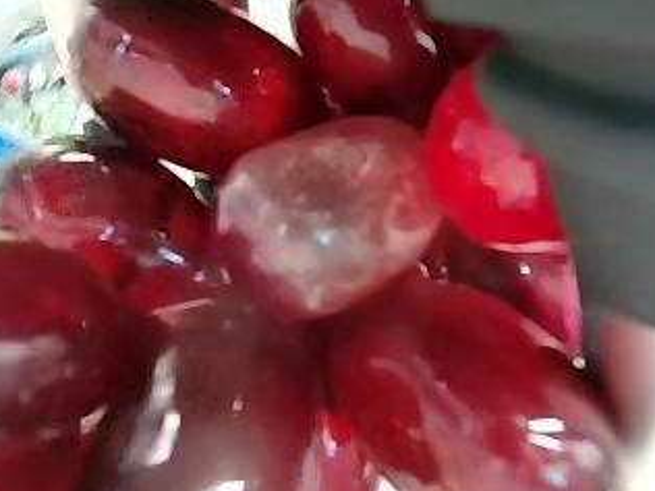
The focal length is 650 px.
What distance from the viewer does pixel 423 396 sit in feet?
0.26

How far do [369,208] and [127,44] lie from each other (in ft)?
0.15

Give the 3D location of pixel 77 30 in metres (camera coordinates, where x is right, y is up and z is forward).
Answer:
(-0.040, 0.034, 0.104)

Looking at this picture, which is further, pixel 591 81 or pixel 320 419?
pixel 320 419

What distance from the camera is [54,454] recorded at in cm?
7.6

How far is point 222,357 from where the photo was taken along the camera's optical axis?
0.08m

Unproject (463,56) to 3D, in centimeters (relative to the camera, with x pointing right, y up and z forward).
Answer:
(1.9, 2.7, 9.6)

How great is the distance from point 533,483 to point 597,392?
0.047ft

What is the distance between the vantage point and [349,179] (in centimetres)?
8.4

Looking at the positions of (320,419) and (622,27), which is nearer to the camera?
(622,27)

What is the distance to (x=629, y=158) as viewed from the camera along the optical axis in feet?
0.19

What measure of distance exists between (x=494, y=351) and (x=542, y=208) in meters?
0.02

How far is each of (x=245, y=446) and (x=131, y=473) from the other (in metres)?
0.01

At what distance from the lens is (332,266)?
0.276 ft

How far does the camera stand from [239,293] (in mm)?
88

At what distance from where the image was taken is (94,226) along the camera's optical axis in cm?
9.9

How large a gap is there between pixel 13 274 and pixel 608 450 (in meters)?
0.07

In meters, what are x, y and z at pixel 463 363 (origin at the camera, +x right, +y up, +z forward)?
(0.016, -0.014, 0.077)

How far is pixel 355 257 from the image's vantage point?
8.4 centimetres

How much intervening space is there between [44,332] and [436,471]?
48mm
